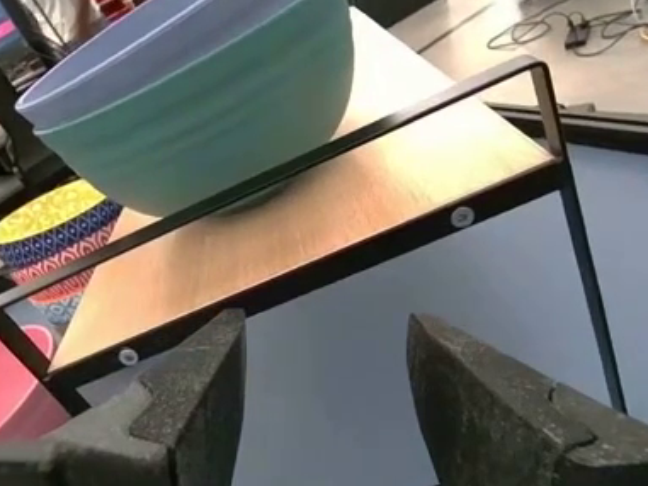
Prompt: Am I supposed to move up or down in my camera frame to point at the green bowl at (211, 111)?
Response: up

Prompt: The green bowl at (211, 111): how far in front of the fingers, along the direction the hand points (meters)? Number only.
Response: 0.110

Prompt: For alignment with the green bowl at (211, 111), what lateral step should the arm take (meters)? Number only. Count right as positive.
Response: -0.036

